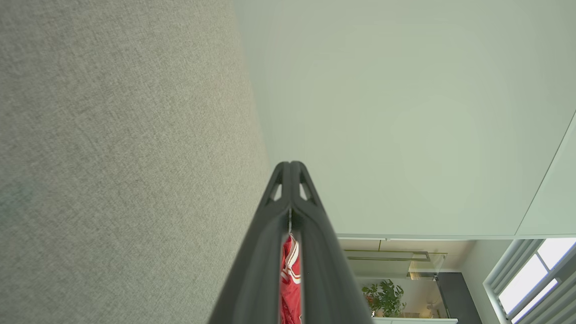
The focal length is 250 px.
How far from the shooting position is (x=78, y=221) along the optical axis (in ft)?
0.405

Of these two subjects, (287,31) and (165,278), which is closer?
(165,278)

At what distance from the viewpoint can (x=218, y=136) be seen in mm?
254

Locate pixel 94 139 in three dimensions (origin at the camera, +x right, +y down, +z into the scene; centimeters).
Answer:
(-10.5, -1.2, 12.8)

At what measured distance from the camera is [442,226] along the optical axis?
2.888 ft

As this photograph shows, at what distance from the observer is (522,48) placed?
53.8cm

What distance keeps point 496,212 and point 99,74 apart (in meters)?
1.076

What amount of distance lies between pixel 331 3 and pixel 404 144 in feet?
1.471

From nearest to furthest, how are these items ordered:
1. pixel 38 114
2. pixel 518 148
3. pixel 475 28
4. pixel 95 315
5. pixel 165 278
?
pixel 38 114 → pixel 95 315 → pixel 165 278 → pixel 475 28 → pixel 518 148

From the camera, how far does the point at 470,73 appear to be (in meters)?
0.590

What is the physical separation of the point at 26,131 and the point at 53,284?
7.6 cm

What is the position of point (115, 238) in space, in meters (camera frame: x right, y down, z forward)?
(-0.104, 0.046, 0.144)

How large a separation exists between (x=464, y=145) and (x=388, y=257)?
2.844 metres

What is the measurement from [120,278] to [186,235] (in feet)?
0.199

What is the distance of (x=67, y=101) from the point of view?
114 millimetres

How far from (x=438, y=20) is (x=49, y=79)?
696 mm

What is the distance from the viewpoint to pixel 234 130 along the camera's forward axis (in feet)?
0.970

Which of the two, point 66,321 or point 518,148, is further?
point 518,148

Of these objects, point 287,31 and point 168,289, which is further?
point 287,31

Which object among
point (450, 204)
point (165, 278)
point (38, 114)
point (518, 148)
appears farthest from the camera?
point (450, 204)

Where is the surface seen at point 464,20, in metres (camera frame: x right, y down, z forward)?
(0.401, -0.321, 0.530)

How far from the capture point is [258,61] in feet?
2.149

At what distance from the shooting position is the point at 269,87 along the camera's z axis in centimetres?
69.3
